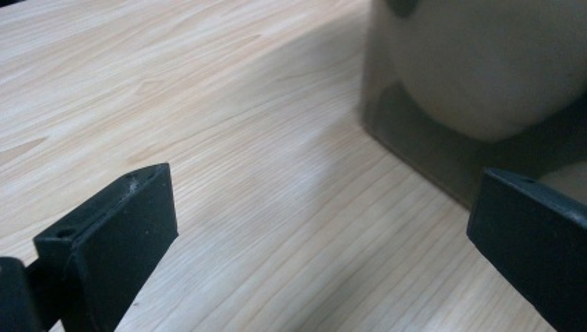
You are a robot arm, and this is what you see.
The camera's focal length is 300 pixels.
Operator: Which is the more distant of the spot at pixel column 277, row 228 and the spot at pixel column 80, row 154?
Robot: the spot at pixel column 80, row 154
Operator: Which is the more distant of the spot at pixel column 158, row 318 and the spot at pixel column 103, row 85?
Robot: the spot at pixel column 103, row 85
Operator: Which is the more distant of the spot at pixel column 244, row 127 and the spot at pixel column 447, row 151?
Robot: the spot at pixel column 244, row 127
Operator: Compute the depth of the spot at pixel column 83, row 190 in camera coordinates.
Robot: 17.3 centimetres
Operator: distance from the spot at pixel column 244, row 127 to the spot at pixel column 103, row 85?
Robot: 11.7 centimetres
